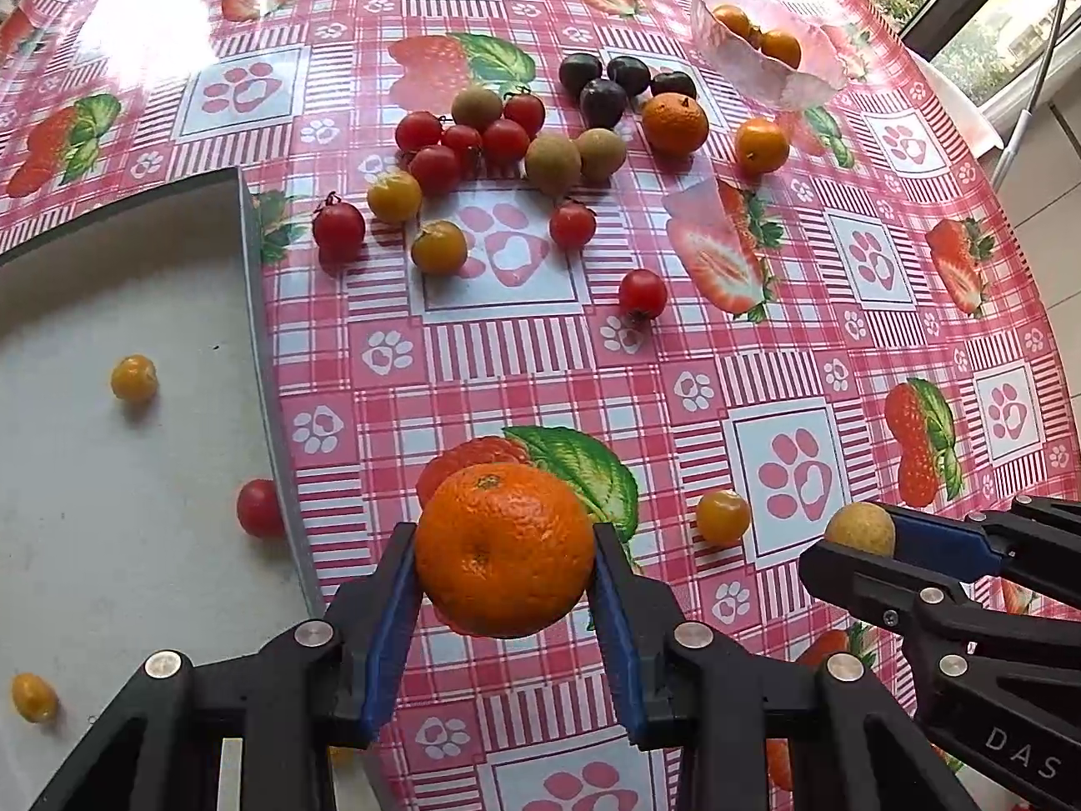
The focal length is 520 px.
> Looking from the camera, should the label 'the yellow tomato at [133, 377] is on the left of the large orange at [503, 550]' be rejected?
no
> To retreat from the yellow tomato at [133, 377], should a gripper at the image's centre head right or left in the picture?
right
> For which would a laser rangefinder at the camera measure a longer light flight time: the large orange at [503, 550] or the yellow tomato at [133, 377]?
the yellow tomato
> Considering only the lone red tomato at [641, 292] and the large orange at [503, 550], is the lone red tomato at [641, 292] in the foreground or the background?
the background
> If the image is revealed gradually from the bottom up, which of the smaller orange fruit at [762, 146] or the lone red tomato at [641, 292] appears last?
the smaller orange fruit
